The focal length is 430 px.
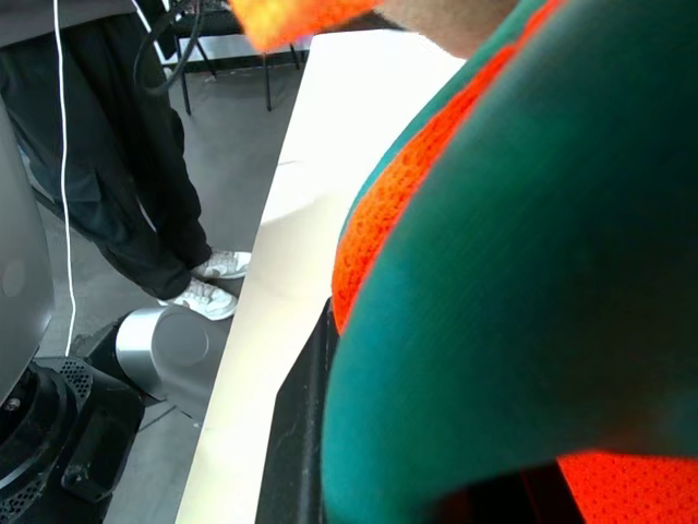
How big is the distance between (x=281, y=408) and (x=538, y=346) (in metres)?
0.039

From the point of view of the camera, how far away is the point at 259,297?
0.335 metres

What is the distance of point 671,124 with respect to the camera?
0.158ft

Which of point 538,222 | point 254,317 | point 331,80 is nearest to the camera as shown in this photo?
point 538,222

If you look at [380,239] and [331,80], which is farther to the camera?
[331,80]

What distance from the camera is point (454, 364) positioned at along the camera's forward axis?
55 mm

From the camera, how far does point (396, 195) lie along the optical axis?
6.1 cm

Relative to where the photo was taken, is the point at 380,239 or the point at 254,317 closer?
the point at 380,239

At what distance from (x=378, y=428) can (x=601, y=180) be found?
41 mm

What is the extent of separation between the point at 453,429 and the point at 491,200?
3.0 cm

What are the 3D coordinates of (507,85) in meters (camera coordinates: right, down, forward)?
(0.020, -0.022, 0.053)

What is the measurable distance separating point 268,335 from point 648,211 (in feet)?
0.939

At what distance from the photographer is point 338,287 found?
0.068m

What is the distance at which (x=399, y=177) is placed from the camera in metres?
0.062

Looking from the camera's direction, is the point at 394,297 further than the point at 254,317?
No

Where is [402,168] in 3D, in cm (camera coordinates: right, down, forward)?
(0.9, -1.3, 6.2)

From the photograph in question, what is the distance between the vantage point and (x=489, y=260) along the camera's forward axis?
0.053 m

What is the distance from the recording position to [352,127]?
0.466 metres

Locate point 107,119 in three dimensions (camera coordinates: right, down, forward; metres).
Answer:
(-0.442, -0.264, 0.796)

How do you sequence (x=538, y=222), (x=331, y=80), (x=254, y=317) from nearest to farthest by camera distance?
(x=538, y=222) → (x=254, y=317) → (x=331, y=80)

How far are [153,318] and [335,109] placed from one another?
1.005 feet

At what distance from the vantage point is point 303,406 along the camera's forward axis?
0.208 feet

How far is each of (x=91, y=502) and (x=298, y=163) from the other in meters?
0.321
